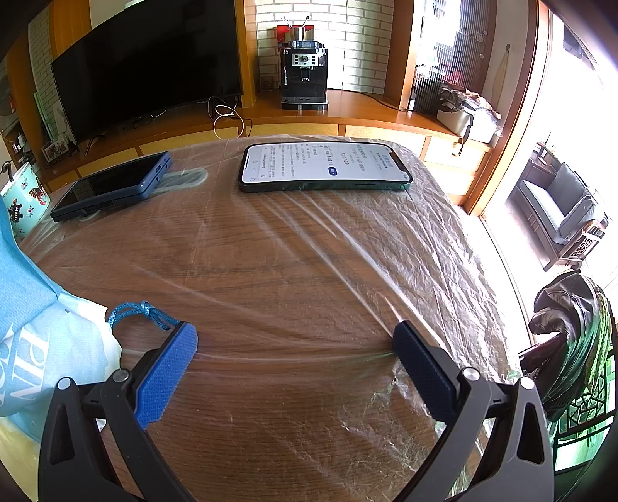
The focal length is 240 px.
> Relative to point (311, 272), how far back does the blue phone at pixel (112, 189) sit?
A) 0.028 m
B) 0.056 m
A) 0.028 m
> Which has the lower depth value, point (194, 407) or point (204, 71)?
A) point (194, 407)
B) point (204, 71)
A) point (194, 407)
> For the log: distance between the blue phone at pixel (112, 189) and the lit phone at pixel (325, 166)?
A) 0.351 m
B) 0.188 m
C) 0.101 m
B) 0.188 m
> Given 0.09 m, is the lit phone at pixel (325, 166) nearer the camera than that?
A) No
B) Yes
A) No
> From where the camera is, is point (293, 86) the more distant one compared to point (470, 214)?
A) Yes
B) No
B) No
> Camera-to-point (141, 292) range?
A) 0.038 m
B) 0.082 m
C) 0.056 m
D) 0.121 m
D) 0.121 m
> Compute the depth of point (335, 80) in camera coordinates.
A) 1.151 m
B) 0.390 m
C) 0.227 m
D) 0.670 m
A) 1.151 m
